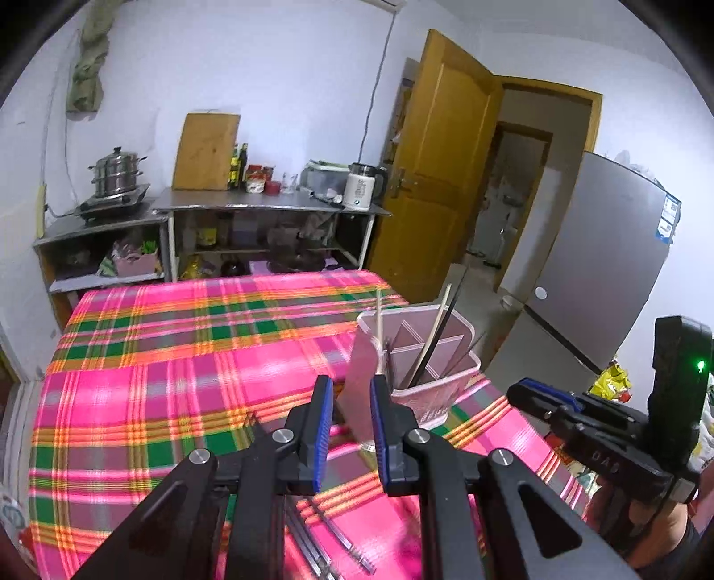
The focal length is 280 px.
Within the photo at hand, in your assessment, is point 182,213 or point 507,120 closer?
point 182,213

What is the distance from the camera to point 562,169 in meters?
1.885

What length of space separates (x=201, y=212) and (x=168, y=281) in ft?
1.391

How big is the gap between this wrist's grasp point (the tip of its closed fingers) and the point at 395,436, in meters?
0.052

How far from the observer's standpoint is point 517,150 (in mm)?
2543

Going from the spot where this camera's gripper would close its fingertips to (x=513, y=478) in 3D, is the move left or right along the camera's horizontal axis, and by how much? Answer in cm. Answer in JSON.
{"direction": "right", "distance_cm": 4.3}

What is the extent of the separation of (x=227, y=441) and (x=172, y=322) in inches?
10.09

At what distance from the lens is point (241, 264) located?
5.010 ft

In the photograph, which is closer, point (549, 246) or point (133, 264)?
point (133, 264)

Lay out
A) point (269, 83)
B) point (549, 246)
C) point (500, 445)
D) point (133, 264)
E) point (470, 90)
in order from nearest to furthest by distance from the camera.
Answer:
point (500, 445) < point (133, 264) < point (269, 83) < point (470, 90) < point (549, 246)

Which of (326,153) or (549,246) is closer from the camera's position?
(326,153)

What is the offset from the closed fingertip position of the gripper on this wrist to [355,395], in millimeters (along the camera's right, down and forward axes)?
(3, 68, 196)

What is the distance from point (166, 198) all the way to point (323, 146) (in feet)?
3.192

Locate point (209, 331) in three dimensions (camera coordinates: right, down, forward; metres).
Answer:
(-0.240, 0.032, 0.413)

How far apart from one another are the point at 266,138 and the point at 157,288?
1236 millimetres

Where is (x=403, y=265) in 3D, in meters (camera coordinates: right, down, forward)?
(0.343, -0.322, 1.857)

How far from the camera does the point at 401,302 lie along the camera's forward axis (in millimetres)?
649

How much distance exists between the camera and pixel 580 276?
80.9 cm

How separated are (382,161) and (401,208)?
46.3 cm

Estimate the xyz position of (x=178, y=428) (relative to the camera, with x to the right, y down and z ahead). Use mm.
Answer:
(-213, 141, 262)

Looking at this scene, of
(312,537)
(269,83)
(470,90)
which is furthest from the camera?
(470,90)

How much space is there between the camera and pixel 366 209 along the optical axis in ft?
4.392

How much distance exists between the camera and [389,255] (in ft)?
5.677

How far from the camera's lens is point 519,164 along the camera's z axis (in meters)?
2.651

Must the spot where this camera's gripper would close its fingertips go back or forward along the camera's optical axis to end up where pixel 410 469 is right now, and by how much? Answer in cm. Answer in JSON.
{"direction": "back", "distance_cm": 6.1}

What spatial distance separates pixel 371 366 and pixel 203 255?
1.475 m

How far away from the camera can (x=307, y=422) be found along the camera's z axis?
0.088 m
